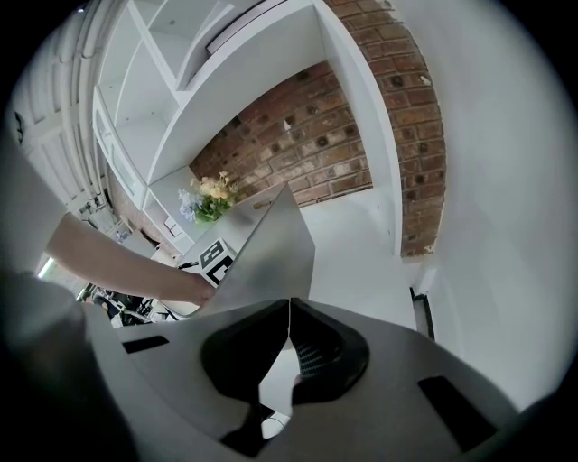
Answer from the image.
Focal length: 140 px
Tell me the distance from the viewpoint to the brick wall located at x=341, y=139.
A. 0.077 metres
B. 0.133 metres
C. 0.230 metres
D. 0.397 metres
D. 0.397 metres
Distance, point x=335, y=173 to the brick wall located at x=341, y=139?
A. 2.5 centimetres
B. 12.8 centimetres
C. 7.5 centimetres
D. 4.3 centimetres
B. 12.8 centimetres
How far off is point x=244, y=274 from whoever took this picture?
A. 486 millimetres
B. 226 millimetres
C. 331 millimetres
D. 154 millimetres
D. 154 millimetres
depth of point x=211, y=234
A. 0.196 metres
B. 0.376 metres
B. 0.376 metres
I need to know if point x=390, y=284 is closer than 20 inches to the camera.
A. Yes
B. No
A. Yes
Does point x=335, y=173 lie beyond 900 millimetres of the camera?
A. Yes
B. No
B. No
